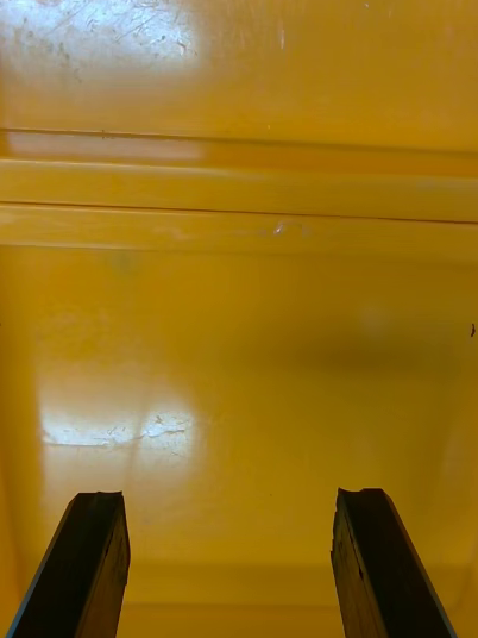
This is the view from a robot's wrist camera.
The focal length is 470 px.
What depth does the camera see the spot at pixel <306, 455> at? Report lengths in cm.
28.1 centimeters, roughly.
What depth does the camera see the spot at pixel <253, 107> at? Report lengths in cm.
20.1 centimeters, roughly.
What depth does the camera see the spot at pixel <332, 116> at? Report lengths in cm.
20.3 centimeters, roughly.
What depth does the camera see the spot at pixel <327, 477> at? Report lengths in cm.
28.8 centimeters, roughly.
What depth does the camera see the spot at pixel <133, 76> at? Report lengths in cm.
19.5 centimeters, roughly.
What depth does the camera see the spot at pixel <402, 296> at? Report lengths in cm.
24.1 centimeters, roughly.
